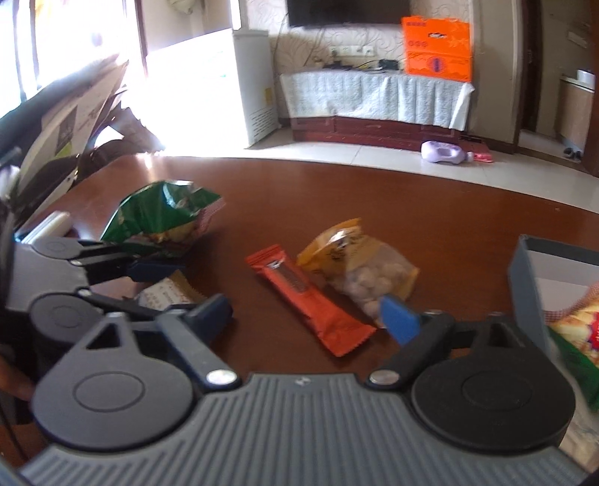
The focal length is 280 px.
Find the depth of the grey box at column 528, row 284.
0.16 meters.
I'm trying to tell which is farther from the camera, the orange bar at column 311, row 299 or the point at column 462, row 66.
The point at column 462, row 66.
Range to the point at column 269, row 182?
0.40 meters.
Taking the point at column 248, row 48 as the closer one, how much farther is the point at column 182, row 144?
0.49 meters.
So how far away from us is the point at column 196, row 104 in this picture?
1.85 meters.
